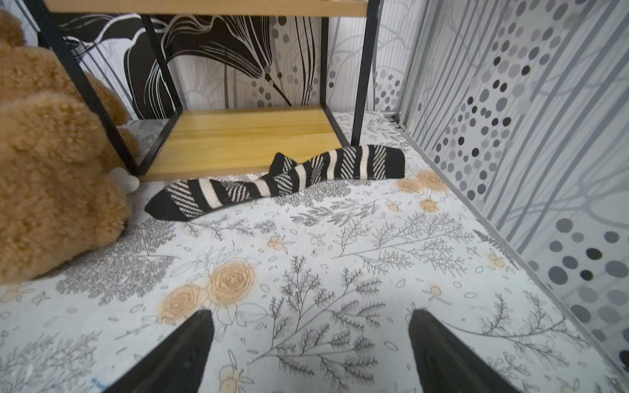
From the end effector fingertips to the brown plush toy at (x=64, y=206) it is 215mm.
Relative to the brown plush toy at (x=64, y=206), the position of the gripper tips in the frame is lower.
